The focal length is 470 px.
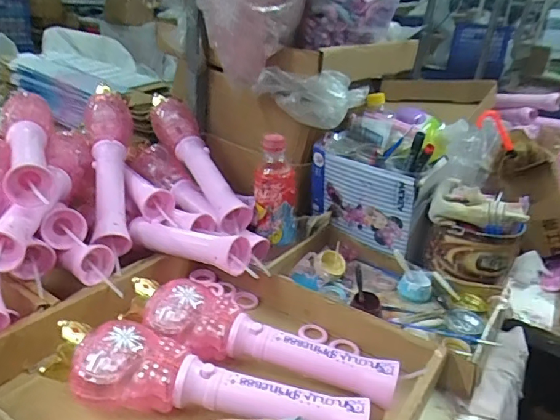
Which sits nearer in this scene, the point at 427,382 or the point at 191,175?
the point at 427,382

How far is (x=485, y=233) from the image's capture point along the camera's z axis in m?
0.645

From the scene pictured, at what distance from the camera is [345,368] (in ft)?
1.600

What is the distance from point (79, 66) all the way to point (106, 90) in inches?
19.82

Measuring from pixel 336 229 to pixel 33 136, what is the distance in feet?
1.504

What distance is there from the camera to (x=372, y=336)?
0.565 meters

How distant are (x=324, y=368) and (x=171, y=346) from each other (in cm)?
16.0

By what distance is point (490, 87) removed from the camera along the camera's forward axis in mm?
1258

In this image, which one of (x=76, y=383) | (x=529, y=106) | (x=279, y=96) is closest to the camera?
(x=76, y=383)

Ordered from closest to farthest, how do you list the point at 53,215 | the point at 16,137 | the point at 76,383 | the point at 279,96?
the point at 76,383 → the point at 53,215 → the point at 16,137 → the point at 279,96

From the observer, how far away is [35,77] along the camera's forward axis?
108.8 centimetres

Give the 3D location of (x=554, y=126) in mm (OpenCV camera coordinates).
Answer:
(776, -235, 1322)

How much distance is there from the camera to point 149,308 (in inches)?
20.76

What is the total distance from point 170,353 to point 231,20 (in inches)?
17.62

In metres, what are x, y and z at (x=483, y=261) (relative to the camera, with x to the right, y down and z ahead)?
(0.286, 0.072, 0.659)

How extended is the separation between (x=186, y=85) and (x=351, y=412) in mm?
604

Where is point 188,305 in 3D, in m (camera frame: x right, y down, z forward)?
(-0.102, 0.106, 0.521)

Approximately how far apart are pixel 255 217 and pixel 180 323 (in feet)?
0.785

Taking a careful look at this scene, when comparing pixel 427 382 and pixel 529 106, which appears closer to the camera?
pixel 427 382

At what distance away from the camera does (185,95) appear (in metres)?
0.828

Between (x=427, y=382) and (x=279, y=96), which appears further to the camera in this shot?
(x=279, y=96)

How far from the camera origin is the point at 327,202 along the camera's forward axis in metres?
0.760

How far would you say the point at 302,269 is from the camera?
0.676m
